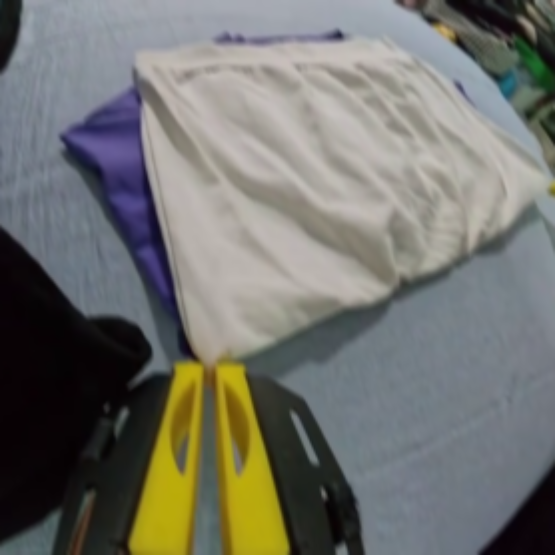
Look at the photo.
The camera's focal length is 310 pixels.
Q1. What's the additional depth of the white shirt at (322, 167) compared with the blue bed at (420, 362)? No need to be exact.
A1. It's 0.04 m farther away.

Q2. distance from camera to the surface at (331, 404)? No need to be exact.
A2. I'd say 0.21 m.

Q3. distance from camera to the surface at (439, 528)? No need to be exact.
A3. The depth is 0.21 m.

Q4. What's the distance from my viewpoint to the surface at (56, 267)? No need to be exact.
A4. 0.19 m, roughly.

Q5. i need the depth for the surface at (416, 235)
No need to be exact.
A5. The depth is 0.27 m.

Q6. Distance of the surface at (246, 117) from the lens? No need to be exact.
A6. Looks like 0.27 m.

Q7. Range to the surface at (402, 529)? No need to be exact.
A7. About 0.20 m.

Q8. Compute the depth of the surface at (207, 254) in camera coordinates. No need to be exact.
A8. 0.21 m from the camera.

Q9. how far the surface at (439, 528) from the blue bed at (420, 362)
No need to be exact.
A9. Somewhere around 0.16 m.

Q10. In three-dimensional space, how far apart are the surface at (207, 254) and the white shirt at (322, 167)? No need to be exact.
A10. It's about 0.14 m.

